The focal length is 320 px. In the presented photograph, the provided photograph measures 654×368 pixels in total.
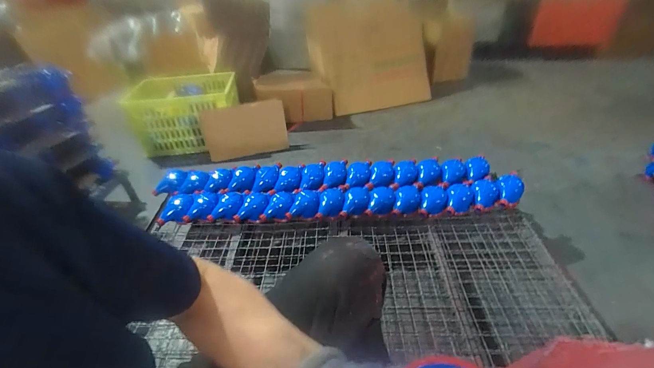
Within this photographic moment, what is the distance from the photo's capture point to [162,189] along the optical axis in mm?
1116

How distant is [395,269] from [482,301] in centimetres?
22.9

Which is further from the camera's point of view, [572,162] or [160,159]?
[160,159]

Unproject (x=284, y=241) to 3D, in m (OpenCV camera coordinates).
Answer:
(-0.135, 0.183, 1.007)

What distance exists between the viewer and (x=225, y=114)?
5.265 ft

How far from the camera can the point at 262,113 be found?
5.113ft

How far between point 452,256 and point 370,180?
1.166ft

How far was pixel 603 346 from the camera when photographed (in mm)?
388

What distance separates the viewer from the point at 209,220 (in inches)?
41.43

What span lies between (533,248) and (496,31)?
72.94 inches

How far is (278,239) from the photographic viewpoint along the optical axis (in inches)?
39.56

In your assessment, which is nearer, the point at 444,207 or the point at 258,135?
the point at 444,207

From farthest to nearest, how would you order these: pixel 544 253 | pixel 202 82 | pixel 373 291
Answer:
pixel 202 82 > pixel 544 253 > pixel 373 291

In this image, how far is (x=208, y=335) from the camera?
0.337 metres

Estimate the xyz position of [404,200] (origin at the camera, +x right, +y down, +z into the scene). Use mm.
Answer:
(250, 53, 1011)

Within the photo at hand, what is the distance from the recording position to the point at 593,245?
103.1cm

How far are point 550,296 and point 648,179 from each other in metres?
0.892

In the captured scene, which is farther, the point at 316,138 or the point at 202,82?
the point at 202,82

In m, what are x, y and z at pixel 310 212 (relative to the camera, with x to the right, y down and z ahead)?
(-0.053, 0.095, 1.037)

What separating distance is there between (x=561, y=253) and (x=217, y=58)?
6.125 feet

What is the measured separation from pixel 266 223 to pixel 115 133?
1176 mm

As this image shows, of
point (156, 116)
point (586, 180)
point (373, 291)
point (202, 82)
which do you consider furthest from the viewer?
point (202, 82)

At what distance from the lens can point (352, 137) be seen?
5.248 feet
